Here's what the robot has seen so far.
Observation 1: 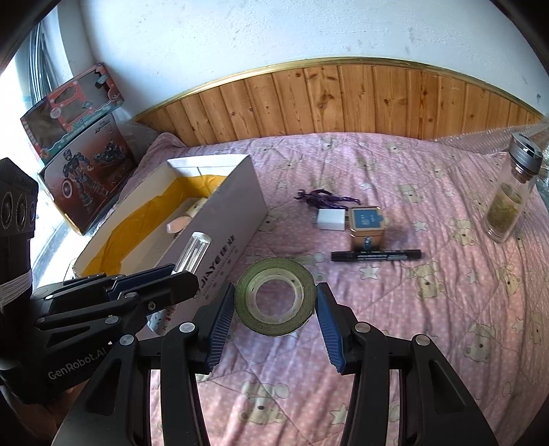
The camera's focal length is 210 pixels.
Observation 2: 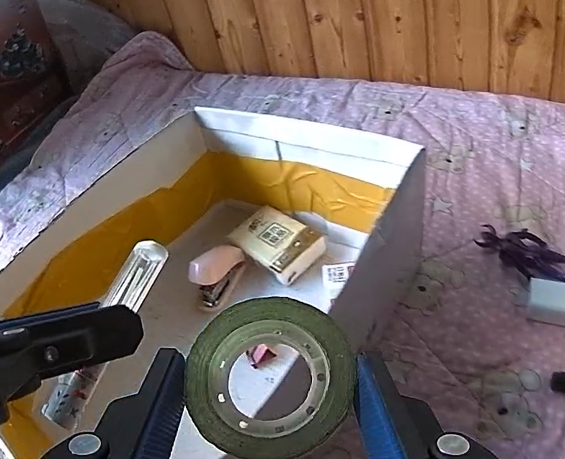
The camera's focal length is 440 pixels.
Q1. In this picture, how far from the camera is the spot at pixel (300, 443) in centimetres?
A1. 10.7 centimetres

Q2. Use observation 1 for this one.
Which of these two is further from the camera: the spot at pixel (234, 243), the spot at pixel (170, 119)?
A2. The spot at pixel (170, 119)

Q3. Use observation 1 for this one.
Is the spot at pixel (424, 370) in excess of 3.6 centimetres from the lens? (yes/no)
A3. Yes

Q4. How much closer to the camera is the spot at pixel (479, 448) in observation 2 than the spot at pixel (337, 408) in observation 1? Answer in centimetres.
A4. 8.5 centimetres

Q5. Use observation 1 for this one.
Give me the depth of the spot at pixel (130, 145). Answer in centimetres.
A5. 75.9 centimetres

